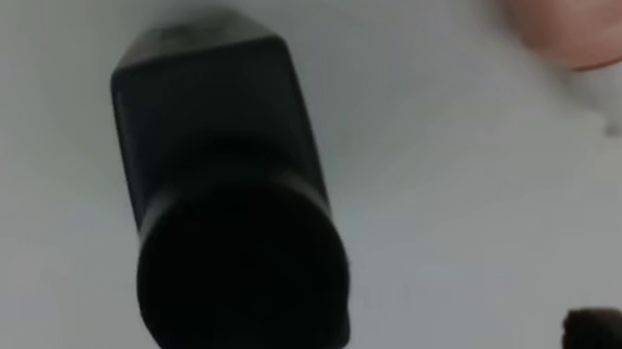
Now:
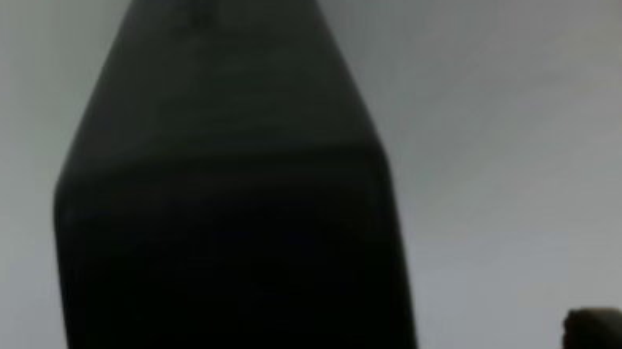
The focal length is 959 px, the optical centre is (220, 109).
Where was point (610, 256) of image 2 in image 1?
[489, 203]
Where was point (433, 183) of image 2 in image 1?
[356, 159]
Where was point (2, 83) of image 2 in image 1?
[50, 113]
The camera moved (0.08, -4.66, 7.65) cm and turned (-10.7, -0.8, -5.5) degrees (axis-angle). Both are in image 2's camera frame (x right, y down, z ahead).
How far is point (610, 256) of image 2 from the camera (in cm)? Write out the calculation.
In image 1: (489, 203)
Lens distortion: small
Without the rotation = (489, 203) rotated by (10.7, 0.8, 5.5) degrees = (501, 50)
Parallax in y = 50 - 256 = -206 px
Pixels from centre = 50 - 109 = -59 px
Depth = (focal length * move down - pixels from centre * move ahead) / parallax = (959 * (-4.66) - (-59) * 7.65) / (-206) = (-4468.94 - (-451.35)) / (-206) = -4017.59 / (-206) = 19.5 cm
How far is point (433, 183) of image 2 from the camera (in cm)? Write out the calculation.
In image 1: (356, 159)
Lens distortion: small
Without the rotation = (356, 159) rotated by (10.7, 0.8, 5.5) degrees = (374, -7)
Parallax in y = -7 - 183 = -190 px
Pixels from centre = -7 - 109 = -116 px
Depth = (focal length * move down - pixels from centre * move ahead) / parallax = (959 * (-4.66) - (-116) * 7.65) / (-190) = (-4468.94 - (-887.4)) / (-190) = -3581.54 / (-190) = 18.9 cm
